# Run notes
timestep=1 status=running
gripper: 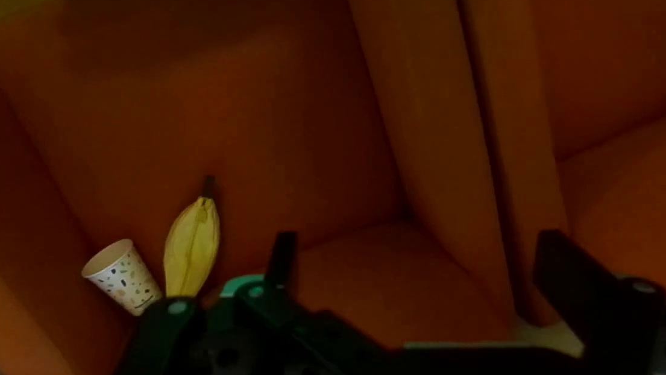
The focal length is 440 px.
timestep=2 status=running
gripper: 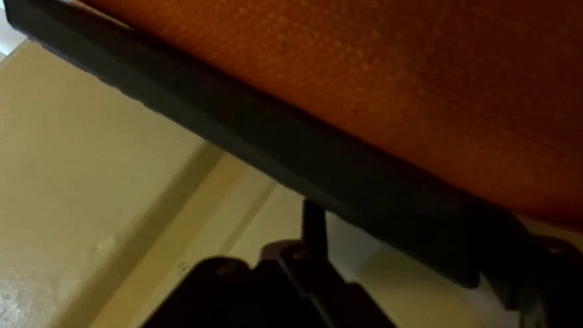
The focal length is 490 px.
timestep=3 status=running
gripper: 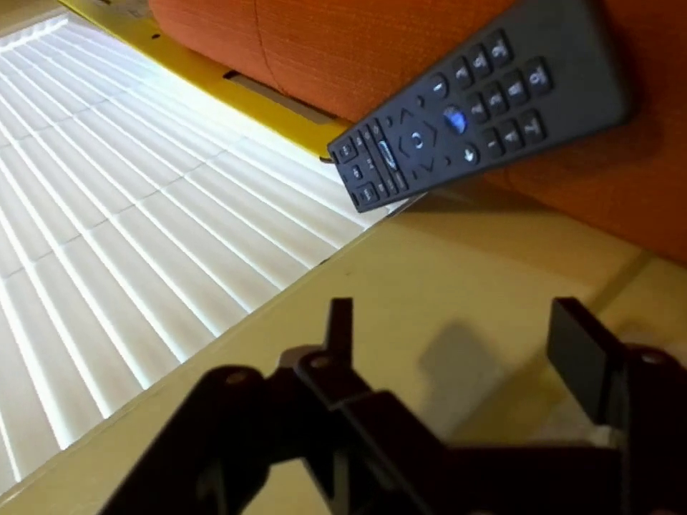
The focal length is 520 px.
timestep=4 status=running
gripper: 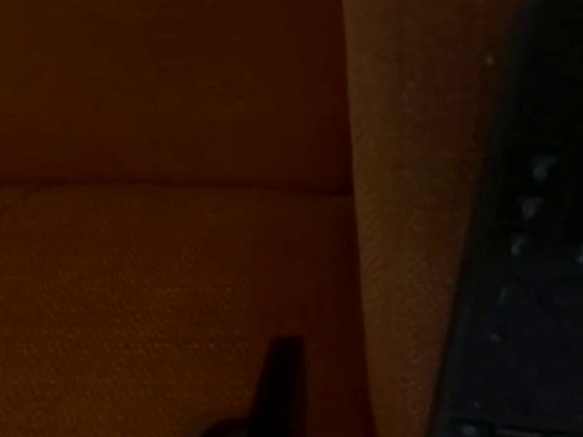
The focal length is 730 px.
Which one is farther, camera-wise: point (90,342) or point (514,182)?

Point (90,342)

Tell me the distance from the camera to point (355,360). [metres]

About 0.305 m

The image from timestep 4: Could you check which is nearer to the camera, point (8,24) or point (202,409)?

Point (202,409)

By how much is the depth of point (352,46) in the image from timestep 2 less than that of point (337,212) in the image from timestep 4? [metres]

0.264 m

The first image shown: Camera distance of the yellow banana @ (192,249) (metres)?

About 0.755 m

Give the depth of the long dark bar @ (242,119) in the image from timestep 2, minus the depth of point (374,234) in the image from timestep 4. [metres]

-0.047 m

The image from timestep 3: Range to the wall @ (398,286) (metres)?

About 0.248 m

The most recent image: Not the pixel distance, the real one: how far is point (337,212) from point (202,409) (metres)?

About 0.137 m

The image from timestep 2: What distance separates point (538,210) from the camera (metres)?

About 0.131 m

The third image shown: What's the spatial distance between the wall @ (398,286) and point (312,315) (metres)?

About 0.043 m

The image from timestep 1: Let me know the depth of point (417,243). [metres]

About 0.759 m

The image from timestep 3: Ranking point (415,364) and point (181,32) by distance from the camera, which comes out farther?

Point (181,32)

